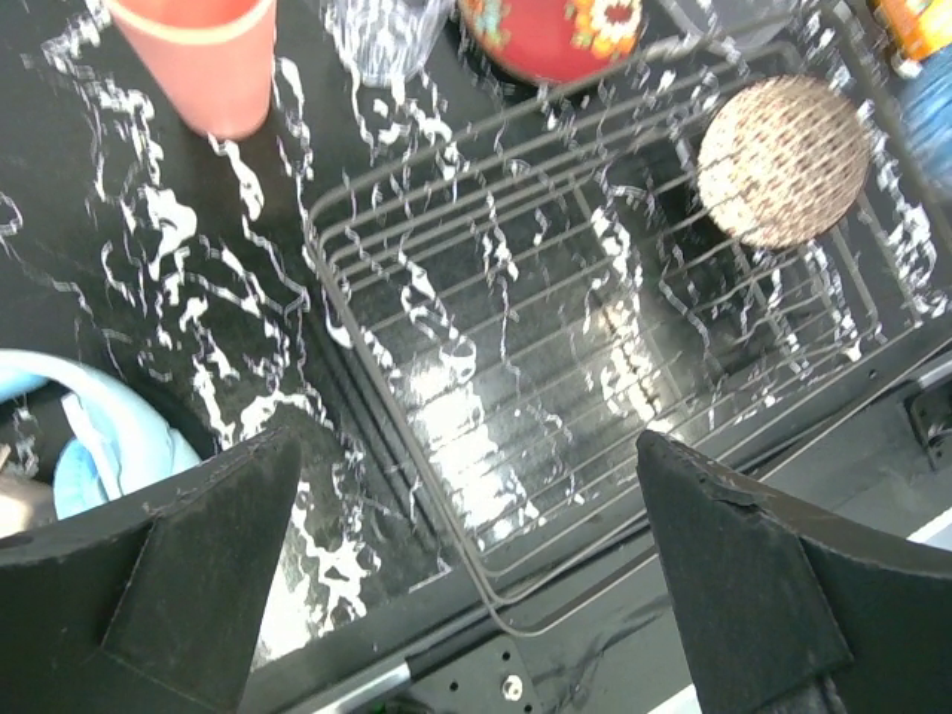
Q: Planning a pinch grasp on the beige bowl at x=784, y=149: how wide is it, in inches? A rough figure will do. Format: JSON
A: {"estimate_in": 4}
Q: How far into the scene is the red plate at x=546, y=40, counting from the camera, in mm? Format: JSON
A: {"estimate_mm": 454}
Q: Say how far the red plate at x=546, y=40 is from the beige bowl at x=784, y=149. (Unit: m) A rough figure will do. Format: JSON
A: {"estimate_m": 0.20}
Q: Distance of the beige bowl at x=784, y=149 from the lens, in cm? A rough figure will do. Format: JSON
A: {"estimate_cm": 40}
